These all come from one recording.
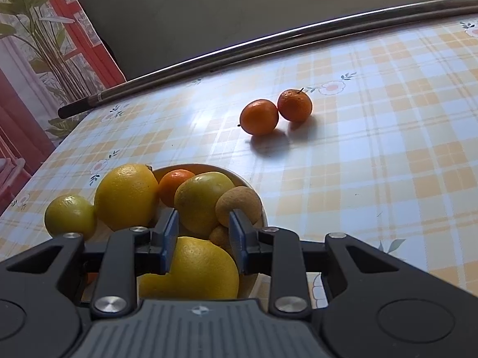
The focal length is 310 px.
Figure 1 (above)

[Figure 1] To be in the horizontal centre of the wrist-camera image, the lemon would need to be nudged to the right.
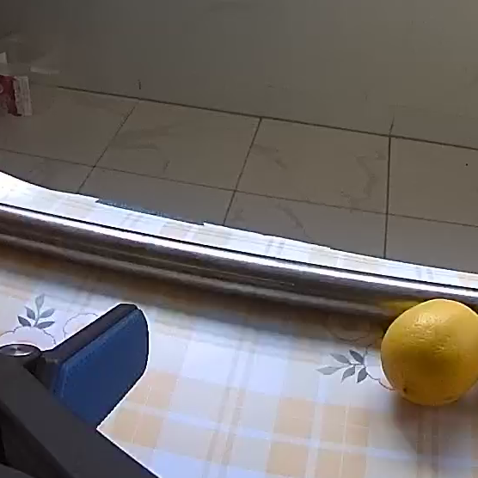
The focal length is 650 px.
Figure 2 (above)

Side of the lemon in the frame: right.
